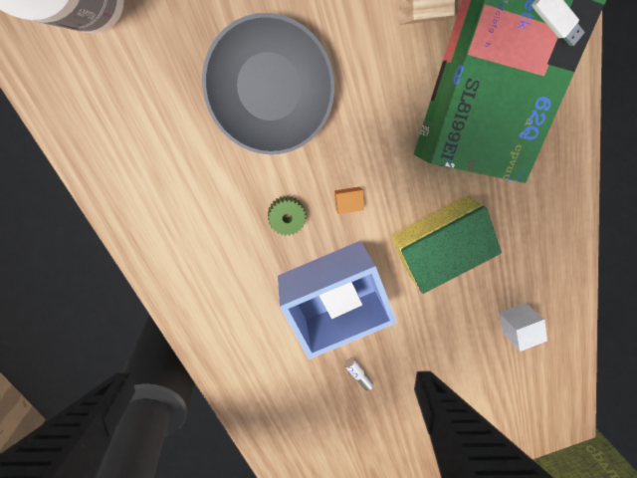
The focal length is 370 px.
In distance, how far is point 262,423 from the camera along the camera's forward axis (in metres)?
0.496

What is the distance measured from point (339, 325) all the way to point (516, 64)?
0.292 m

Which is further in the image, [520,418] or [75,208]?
[75,208]

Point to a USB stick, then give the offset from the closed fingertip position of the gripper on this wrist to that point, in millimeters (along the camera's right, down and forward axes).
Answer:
(559, 19), offset (202, -214, 184)

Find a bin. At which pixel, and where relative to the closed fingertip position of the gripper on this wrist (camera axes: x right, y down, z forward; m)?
(325, 279), offset (0.020, -0.002, 0.255)

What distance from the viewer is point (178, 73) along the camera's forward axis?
0.316m

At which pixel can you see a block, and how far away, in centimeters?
[349,200], 37.0 centimeters

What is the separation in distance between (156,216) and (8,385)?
1520 millimetres

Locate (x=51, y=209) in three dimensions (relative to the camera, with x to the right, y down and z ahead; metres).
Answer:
(-0.830, -0.091, 1.156)

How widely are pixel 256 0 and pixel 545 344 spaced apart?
535 millimetres

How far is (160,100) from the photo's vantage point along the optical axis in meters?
0.322

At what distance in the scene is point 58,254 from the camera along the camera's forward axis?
3.990 ft

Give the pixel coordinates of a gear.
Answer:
[289, 222]

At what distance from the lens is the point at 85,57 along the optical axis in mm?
302

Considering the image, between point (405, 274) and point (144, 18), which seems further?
point (405, 274)

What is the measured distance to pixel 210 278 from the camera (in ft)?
1.306

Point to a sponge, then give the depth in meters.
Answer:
(447, 243), 0.374 meters

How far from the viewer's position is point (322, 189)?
375 millimetres

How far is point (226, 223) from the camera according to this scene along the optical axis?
376 mm

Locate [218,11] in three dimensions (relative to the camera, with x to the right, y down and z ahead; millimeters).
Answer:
(-81, -184, 302)

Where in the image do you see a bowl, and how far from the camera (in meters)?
(268, 84), 0.325 meters

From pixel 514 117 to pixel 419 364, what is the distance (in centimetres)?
32.1

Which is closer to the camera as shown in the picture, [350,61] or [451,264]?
[350,61]
